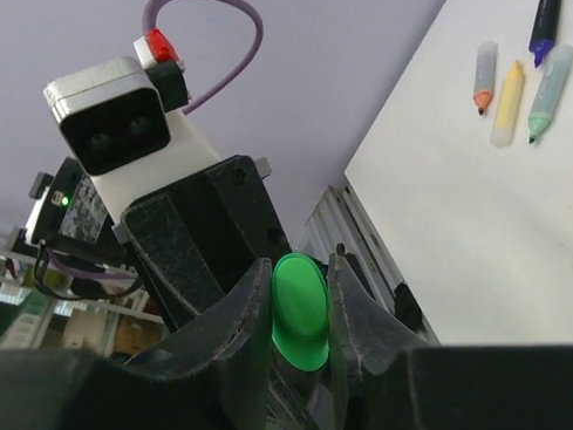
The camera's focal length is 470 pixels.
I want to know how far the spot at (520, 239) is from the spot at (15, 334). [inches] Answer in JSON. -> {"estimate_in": 114.5}
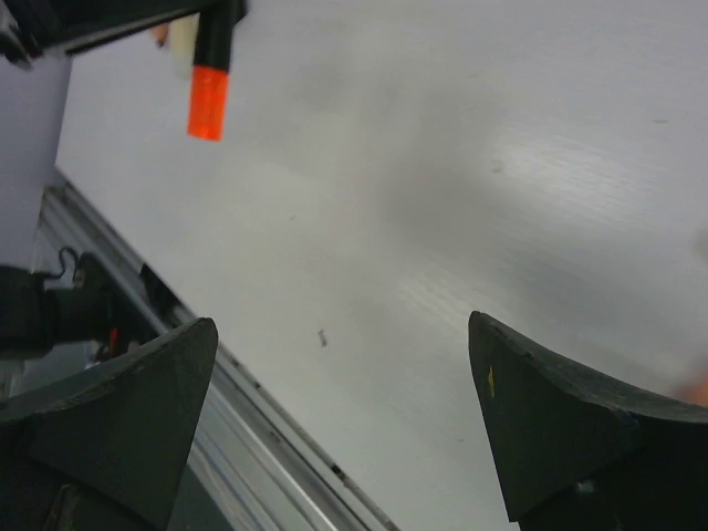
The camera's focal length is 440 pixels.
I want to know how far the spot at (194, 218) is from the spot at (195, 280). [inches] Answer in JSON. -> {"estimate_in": 2.3}
